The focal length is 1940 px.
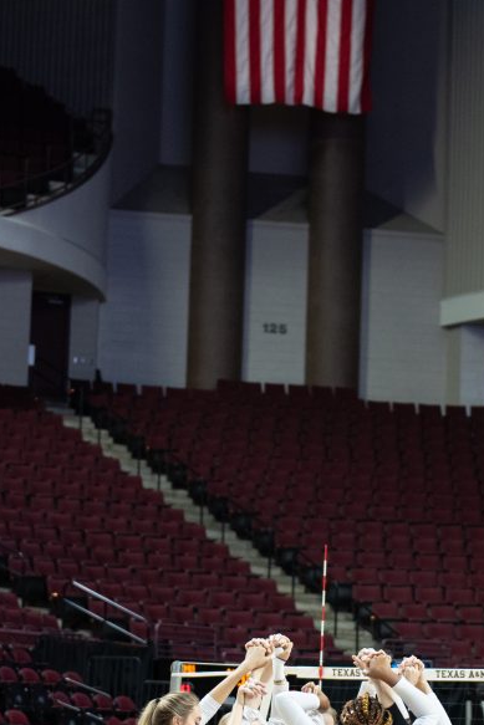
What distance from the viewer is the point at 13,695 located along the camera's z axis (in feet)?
69.1

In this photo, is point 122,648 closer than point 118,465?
Yes

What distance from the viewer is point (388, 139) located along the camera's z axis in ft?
119

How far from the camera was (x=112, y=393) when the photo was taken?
1302 inches

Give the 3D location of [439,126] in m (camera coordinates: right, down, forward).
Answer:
(3.64, -4.35, 35.74)

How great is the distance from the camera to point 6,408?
102 ft

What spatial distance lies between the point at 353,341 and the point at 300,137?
4099 millimetres

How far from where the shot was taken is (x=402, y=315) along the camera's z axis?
35591mm

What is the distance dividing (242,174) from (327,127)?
5.79 feet

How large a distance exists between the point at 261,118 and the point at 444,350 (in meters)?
5.43

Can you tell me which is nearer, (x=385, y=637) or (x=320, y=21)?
(x=385, y=637)

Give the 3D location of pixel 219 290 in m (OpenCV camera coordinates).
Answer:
(-0.40, -1.28, 34.47)

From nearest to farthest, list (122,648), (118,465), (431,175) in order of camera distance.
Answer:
(122,648) < (118,465) < (431,175)

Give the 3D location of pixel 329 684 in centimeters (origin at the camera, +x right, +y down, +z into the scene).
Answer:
(102, 380, 2268)

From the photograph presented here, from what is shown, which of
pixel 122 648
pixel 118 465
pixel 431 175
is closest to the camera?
pixel 122 648

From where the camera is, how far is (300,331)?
35.4 meters

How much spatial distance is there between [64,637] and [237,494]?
7.44m

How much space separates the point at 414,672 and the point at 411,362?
27.0 meters

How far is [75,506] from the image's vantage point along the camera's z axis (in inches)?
1092

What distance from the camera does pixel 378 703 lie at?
26.9 feet

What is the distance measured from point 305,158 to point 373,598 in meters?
11.2

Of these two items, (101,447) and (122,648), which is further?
(101,447)

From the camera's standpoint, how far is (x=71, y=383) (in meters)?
33.8
